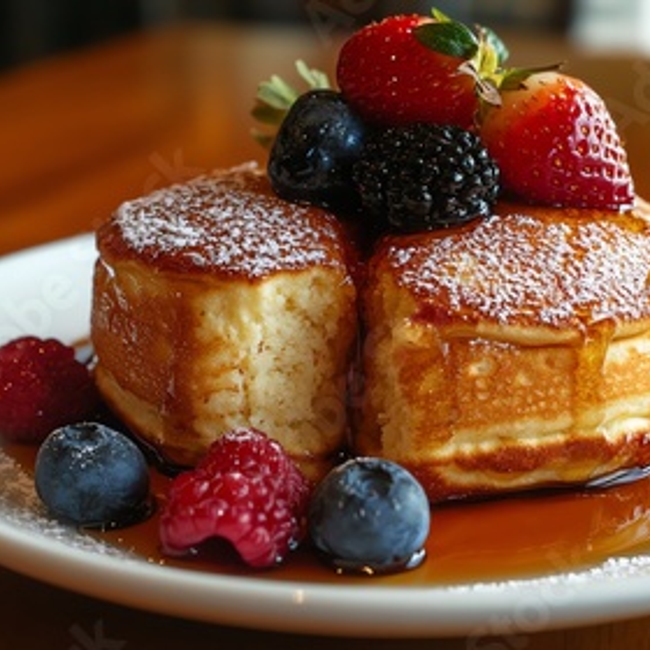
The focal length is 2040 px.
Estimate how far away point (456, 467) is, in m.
0.339
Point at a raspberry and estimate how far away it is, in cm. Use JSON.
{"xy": [237, 500], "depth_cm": 30.7}
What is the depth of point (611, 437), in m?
0.347
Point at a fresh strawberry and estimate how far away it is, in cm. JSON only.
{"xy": [558, 145], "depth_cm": 35.4}
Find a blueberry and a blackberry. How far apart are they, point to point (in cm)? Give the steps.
Blueberry: at (316, 152), depth ~ 35.3 cm
Blackberry: at (425, 177), depth ~ 34.3 cm
Difference across the image ~ 1.9 cm
Depth difference = 35.3 - 34.3 = 1.0 cm
Distance = sqrt(difference across the image**2 + depth difference**2) = sqrt(1.9**2 + 1.0**2) = 2.1 cm
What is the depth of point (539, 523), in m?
0.333
